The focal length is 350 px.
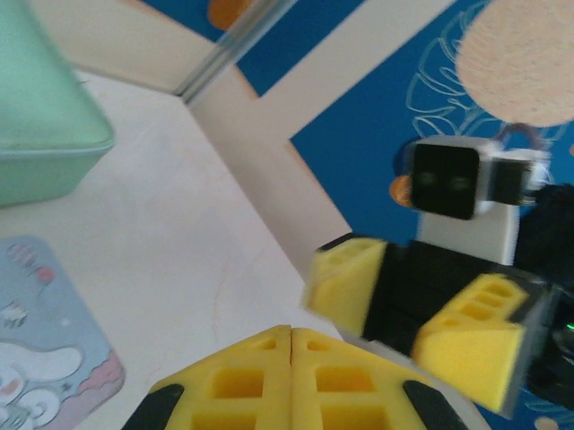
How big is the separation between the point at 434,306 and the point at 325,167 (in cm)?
55.5

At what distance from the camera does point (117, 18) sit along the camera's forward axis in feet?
1.783

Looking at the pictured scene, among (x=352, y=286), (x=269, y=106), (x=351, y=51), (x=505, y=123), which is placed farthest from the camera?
(x=269, y=106)

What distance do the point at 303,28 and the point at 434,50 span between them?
26.0 centimetres

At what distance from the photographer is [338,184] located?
2.389 feet

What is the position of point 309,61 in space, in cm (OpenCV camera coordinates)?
(4.6, -31.3, 71.7)

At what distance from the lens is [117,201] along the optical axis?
441 mm

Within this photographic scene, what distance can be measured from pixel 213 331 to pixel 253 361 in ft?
1.301

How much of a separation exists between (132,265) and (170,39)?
0.457 m

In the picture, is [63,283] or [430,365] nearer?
[430,365]

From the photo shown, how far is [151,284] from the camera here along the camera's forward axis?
408mm

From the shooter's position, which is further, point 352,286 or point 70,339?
point 70,339

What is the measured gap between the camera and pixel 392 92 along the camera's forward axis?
26.37 inches

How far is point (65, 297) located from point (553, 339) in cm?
33.8

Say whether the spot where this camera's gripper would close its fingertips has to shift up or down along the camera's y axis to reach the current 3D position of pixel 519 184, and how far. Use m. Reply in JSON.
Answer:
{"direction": "up", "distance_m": 0.051}

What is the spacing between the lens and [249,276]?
1.887 feet

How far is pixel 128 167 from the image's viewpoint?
0.497 m

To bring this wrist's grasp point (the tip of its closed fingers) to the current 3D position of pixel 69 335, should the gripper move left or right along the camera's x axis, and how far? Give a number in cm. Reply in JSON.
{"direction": "left", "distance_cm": 14.6}

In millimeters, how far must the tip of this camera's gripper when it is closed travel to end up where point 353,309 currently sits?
107

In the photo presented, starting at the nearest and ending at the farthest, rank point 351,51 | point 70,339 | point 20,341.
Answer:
point 20,341 < point 70,339 < point 351,51

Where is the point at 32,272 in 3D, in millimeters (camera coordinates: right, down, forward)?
(-173, 40, 237)

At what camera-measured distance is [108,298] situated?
13.97 inches

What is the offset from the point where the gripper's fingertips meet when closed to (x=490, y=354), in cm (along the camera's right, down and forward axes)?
(7.1, 1.5, 3.2)

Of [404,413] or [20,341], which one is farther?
[20,341]

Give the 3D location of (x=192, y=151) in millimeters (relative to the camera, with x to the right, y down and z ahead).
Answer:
(-180, -119, 667)

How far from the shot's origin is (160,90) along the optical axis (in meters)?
0.745

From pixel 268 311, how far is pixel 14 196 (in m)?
0.367
